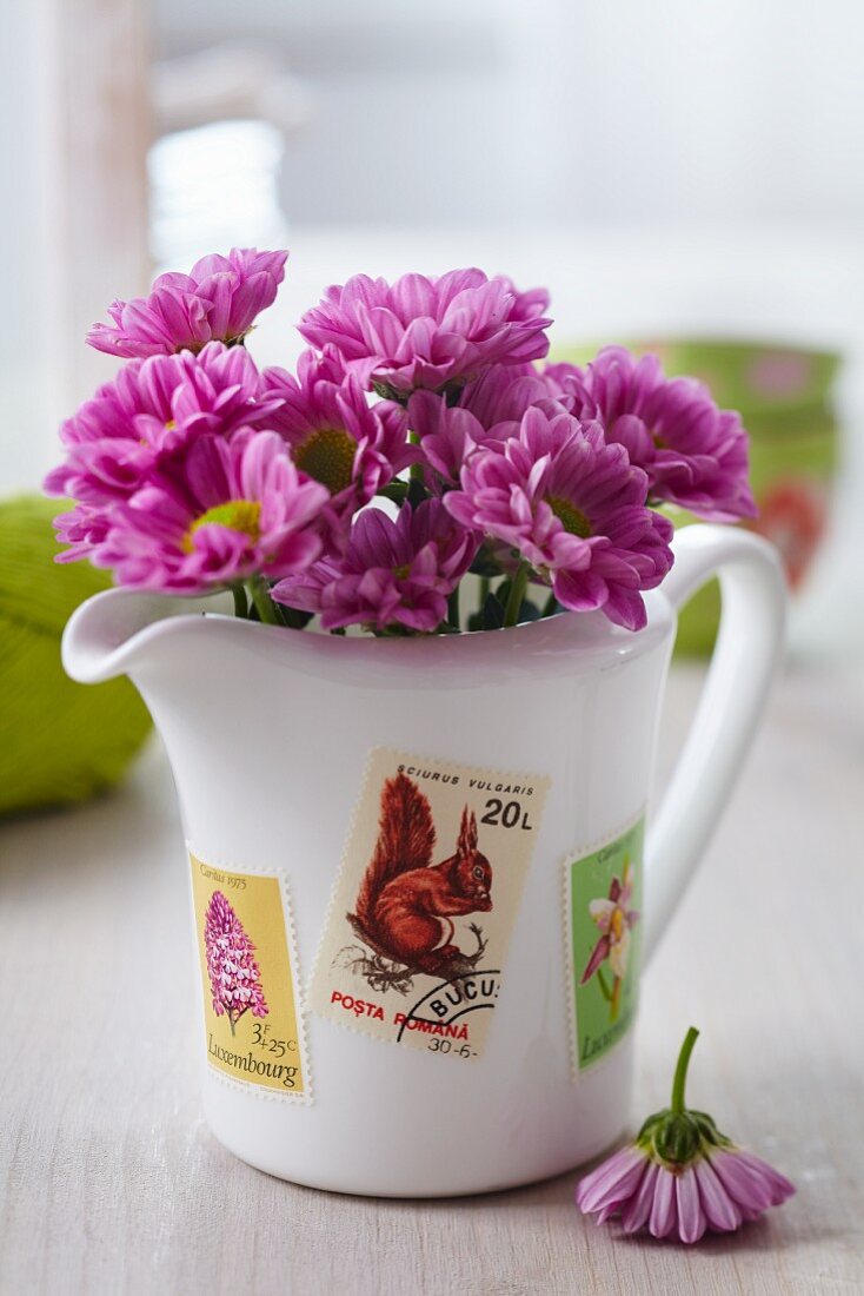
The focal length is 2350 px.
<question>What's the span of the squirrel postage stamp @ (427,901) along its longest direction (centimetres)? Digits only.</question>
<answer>4.7</answer>
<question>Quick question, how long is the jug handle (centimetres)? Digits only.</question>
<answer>8.4</answer>
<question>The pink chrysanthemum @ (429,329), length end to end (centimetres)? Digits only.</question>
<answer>4.0</answer>
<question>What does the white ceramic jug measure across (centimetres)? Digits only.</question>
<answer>11.1</answer>
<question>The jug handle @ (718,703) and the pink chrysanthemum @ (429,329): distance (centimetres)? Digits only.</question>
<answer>12.0</answer>
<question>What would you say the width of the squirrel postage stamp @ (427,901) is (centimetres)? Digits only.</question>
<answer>3.0</answer>
